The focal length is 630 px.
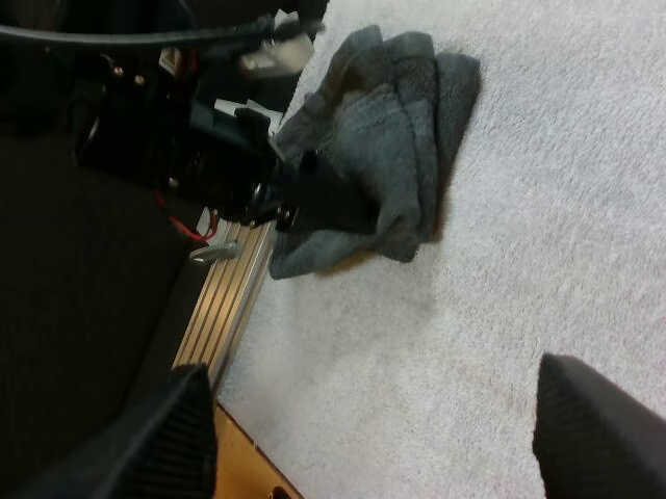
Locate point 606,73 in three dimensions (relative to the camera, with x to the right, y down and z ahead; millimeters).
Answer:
(150, -106, 362)

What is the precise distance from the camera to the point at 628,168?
343 millimetres

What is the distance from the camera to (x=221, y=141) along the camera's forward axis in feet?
1.087

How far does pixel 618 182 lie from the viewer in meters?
0.346

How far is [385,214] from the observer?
0.425m

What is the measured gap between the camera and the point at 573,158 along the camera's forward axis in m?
0.369

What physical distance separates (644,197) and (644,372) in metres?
0.091

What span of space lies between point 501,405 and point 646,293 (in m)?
0.106

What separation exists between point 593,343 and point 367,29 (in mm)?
261

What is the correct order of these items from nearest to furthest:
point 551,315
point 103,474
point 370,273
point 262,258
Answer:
point 103,474 < point 551,315 < point 370,273 < point 262,258

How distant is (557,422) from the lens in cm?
10.6

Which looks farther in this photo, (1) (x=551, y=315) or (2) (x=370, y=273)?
(2) (x=370, y=273)

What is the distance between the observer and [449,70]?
0.444 meters

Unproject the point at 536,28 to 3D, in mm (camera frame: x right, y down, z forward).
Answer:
(124, -146, 404)

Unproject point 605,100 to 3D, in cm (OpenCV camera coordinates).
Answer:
(14.9, -9.0, 36.0)

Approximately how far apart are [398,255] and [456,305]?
0.206ft

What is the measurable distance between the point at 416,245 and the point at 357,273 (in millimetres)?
68

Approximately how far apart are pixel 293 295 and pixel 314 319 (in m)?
0.041

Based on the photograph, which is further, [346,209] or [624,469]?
[346,209]

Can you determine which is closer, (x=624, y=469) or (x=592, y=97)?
(x=624, y=469)

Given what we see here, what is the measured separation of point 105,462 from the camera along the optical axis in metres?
0.079

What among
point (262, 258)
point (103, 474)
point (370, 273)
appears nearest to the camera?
point (103, 474)

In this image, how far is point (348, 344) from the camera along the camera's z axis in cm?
49.2
